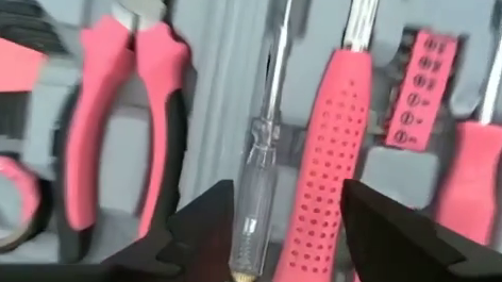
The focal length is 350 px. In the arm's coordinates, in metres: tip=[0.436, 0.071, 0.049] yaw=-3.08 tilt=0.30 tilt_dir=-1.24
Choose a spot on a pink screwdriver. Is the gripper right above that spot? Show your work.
Pink screwdriver: at (328, 153)
Going straight down, the gripper lands at: (287, 174)
Gap right in the image ≈ 0.016 m
Gap up in the image ≈ 0.009 m
Image right, in the arm's axes = (cos(yaw), sin(yaw)) = (cos(-3.08), sin(-3.08)) = (-0.998, -0.062)
Image up, in the arm's axes = (-sin(yaw), cos(yaw)) = (0.062, -0.998)
Move = gap right · image right + gap up · image up = 0.016 · (-0.998, -0.062) + 0.009 · (0.062, -0.998) = (-0.015, -0.010) m
Goal = tip + move = (0.436, 0.071) + (-0.015, -0.010) = (0.421, 0.061) m
Distance to move = √((-0.015)² + (-0.010)²) = 0.018 m
Lined up (within 0.02 m)? 0.018 < 0.02, so yes
